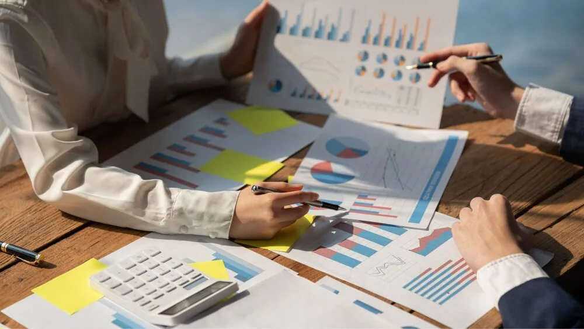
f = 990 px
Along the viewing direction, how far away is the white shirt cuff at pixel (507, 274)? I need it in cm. 105.6 centimeters
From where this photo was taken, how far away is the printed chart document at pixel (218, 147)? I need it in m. 1.374 meters
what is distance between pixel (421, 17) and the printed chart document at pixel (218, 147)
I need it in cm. 35.0 centimeters
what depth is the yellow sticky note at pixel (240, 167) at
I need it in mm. 1322 millimeters
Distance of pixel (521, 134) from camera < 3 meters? Yes
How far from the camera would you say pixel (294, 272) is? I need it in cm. 110.6 centimeters
